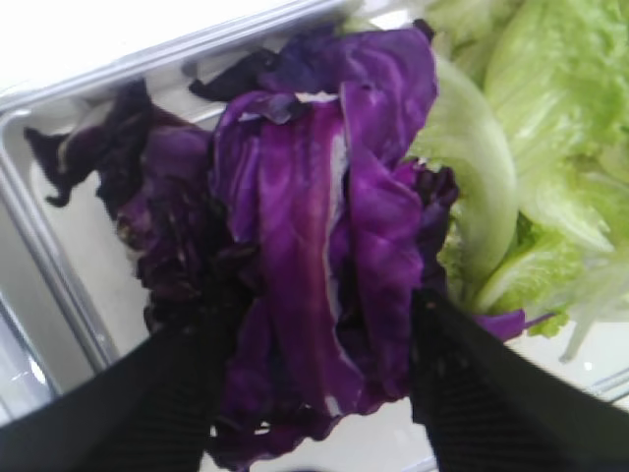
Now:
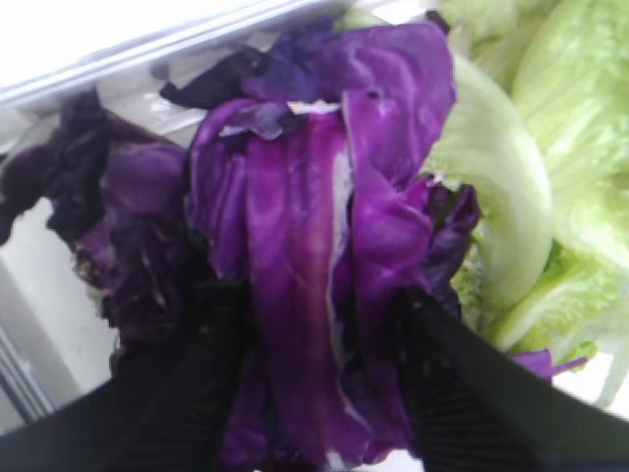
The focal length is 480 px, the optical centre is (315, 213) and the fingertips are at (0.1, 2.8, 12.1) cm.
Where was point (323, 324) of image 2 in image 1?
[320, 279]
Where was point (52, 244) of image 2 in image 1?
[98, 212]
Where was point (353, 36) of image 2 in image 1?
[350, 39]
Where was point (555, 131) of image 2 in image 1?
[520, 120]
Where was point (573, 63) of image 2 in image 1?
[531, 61]
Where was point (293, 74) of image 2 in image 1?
[300, 70]
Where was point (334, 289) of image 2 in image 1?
[331, 250]
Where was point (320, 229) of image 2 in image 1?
[319, 197]
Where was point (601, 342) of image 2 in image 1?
[571, 311]
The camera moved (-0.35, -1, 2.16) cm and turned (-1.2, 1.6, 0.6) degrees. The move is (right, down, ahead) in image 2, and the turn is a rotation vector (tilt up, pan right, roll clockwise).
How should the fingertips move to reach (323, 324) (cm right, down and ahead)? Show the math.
Same point in image 1: (320, 279)
Lens distortion: small
Without the rotation = (320, 279) rotated by (1.2, -1.6, -0.6) degrees = (307, 269)
Disparity in y = 269 - 324 = -55 px
Pixels from centre = 269 - 213 = 56 px
Depth = (focal length * move down - pixels from centre * move ahead) / disparity = (480 * (-1) - 56 * 2.16) / (-55) = (-480 - 120.96) / (-55) = -600.96 / (-55) = 10.9 cm
Right of the camera = (x - centre x) * depth / focal length = (323 - 315) * 10.9 / 480 = 0.2 cm
Down from the camera = (y - centre y) * depth / focal length = (324 - 213) * 10.9 / 480 = 2.5 cm
Offset = (right, down, depth) - fingertips = (0.2, 2.5, 10.9) - (0.1, 2.8, 12.1) = (0.1, -0.3, -1.2) cm
If I closed now, would that point be between the fingertips? yes
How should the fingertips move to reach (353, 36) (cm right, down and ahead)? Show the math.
Same point in image 1: (350, 39)
Lens distortion: small
Without the rotation = (350, 39) rotated by (1.2, -1.6, -0.6) degrees = (335, 28)
Disparity in x = 335 - 353 = -18 px
Pixels from centre = 335 - 315 = 20 px
Depth = (focal length * move right - pixels from centre * move ahead) / disparity = (480 * (-0.35) - 20 * 2.16) / (-18) = (-168 - 43.2) / (-18) = -211.2 / (-18) = 11.7 cm
Right of the camera = (x - centre x) * depth / focal length = (353 - 315) * 11.7 / 480 = 0.9 cm
Down from the camera = (y - centre y) * depth / focal length = (36 - 213) * 11.7 / 480 = -4.3 cm
Offset = (right, down, depth) - fingertips = (0.9, -4.3, 11.7) - (0.1, 2.8, 12.1) = (0.8, -7.1, -0.4) cm
If I closed now, would that point be between the fingertips? no
